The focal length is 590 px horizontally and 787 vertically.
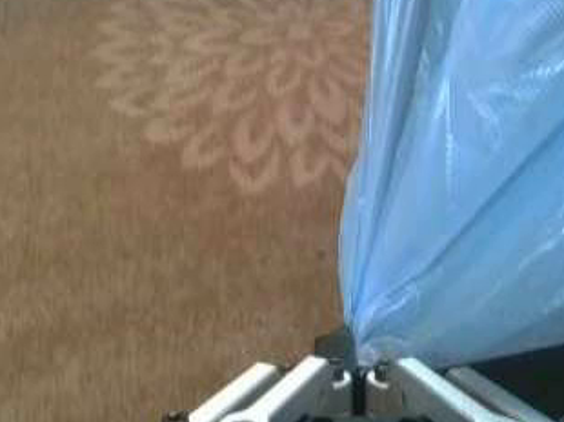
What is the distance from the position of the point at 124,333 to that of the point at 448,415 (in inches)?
11.95

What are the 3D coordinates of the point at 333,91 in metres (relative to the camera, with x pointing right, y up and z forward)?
(0.054, 0.091, 0.594)

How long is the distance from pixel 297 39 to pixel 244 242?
259 mm

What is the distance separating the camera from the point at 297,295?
433 mm

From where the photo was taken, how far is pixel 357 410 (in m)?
0.167

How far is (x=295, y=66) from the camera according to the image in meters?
0.622

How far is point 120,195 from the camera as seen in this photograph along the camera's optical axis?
0.492 metres

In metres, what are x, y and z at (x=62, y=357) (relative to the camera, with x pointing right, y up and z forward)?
(-0.139, -0.069, 0.397)

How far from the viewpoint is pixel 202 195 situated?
1.622ft

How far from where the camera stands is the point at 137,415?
37.2 centimetres

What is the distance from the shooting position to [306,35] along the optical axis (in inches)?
26.18

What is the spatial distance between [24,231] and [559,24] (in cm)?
41.6

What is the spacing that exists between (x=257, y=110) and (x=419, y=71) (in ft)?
1.312

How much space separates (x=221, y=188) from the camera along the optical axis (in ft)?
1.646

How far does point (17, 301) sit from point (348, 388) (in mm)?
326

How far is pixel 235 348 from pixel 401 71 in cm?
25.3

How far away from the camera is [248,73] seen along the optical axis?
609mm

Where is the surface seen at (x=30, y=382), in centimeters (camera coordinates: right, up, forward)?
(-15.4, -7.9, 38.4)
